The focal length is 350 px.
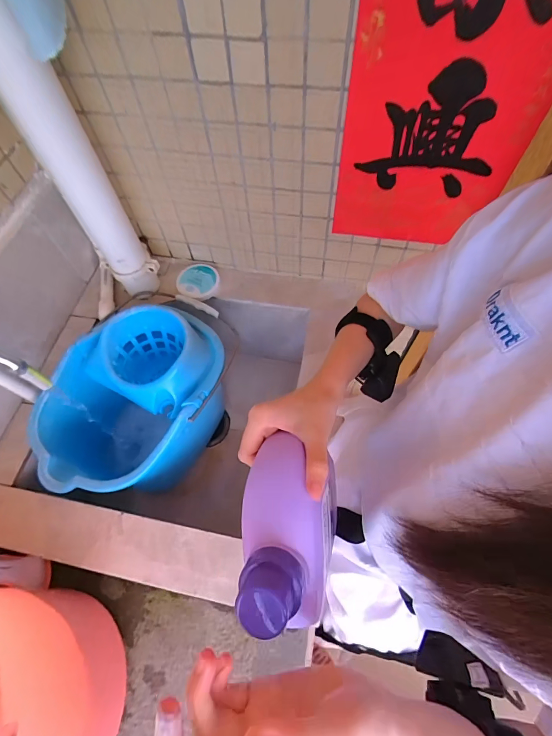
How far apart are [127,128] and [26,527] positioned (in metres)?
0.661

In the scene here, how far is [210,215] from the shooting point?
0.681 meters

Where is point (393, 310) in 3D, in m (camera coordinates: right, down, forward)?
(0.129, -0.063, 0.383)

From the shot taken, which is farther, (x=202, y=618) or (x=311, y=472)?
(x=202, y=618)

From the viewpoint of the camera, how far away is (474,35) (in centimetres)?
39.1

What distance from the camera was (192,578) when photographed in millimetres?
520

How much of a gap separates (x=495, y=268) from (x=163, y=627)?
0.674m

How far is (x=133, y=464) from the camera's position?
0.787m

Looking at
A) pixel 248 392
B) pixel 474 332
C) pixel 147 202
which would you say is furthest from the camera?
pixel 248 392

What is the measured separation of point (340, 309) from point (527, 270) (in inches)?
20.14

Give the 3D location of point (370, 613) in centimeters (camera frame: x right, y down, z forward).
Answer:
(10.9, 28.5, 40.2)

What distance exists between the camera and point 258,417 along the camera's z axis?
0.288m

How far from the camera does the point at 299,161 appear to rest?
55.0cm

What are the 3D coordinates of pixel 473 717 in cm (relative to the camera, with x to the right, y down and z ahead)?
(13.9, 24.7, 24.5)

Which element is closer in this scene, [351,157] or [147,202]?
[351,157]

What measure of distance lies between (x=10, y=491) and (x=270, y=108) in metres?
0.731

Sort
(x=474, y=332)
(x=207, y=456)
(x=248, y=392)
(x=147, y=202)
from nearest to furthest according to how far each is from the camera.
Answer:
(x=474, y=332) → (x=147, y=202) → (x=207, y=456) → (x=248, y=392)

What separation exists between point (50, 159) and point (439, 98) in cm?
54.8

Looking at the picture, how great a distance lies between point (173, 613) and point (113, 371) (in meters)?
0.421

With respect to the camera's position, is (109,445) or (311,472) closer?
(311,472)

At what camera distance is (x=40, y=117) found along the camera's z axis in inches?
17.95

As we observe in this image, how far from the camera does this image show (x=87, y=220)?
603 millimetres

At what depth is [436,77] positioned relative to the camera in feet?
1.410
